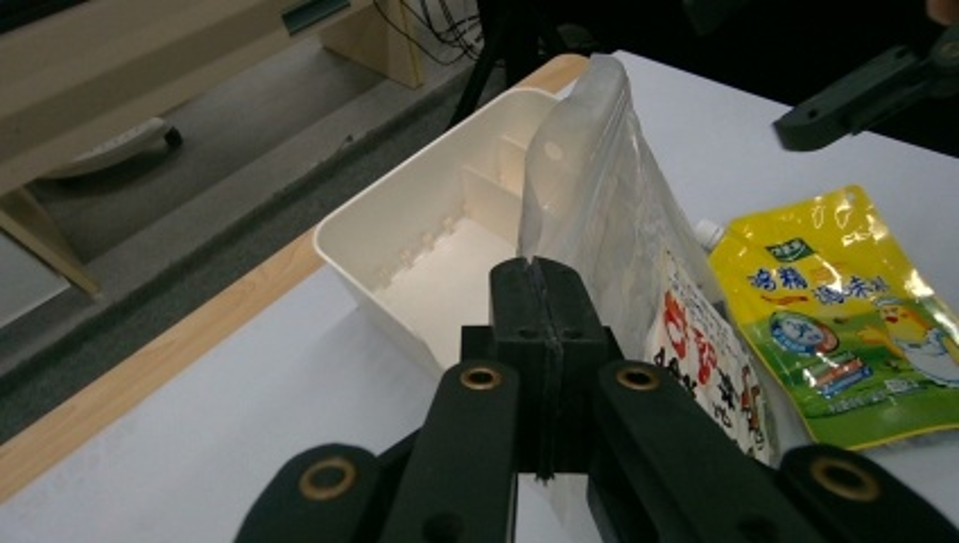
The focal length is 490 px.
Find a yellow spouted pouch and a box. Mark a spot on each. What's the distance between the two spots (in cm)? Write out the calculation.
Yellow spouted pouch: at (844, 322), depth: about 34.0 cm
Box: at (415, 240), depth: about 41.8 cm
Offset across the image: about 31.6 cm
Depth offset = 41.8 - 34.0 = 7.8 cm
Straight-line distance = sqrt(offset across the image^2 + depth offset^2) = sqrt(31.6^2 + 7.8^2) = 32.5 cm
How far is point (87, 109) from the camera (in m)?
1.071
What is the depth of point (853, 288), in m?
0.361
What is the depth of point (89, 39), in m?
1.016
